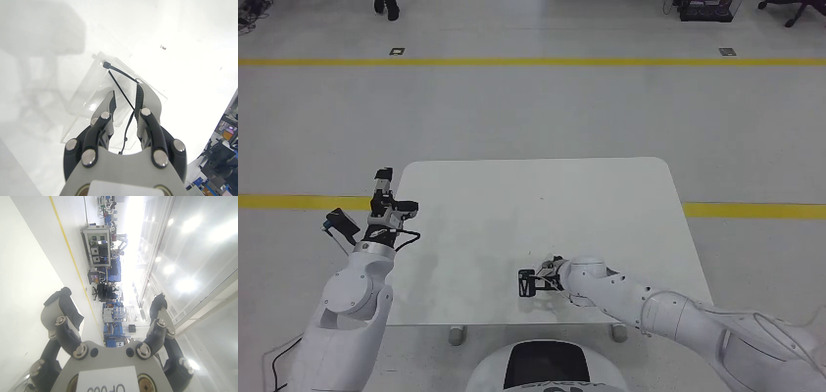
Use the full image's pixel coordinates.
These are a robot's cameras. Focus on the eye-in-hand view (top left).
Prompt: Estimate the distance between the camera and the surface at [14, 166].
A: 140 mm
B: 49 mm
C: 82 mm
Response: A

Prompt: Tell me how far into the scene the surface at [17, 172] sits, measured from the camera.
A: 146 mm
B: 211 mm
Response: A

Prompt: camera to the surface at [164, 57] distance pls
A: 248 mm
B: 140 mm
C: 79 mm
D: 438 mm
Response: B

Prompt: Could you estimate how far the surface at [196, 18] is from the camera?
A: 127 mm
B: 233 mm
C: 70 mm
D: 38 mm
Response: A

